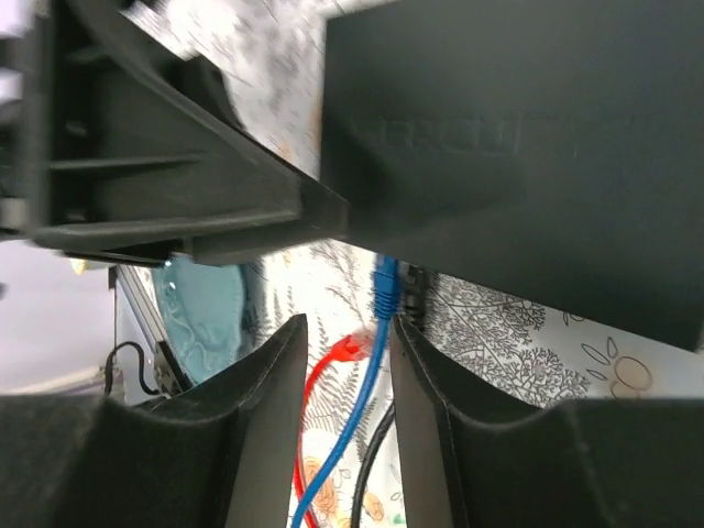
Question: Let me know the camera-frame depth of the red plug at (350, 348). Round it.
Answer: 24 centimetres

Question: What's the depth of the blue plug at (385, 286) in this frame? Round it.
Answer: 20 centimetres

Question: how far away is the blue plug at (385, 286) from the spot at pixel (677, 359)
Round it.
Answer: 11 centimetres

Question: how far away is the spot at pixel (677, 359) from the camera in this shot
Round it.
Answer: 13 centimetres

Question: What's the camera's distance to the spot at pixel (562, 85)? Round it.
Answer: 12 centimetres

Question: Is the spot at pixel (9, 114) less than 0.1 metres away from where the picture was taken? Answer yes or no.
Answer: no

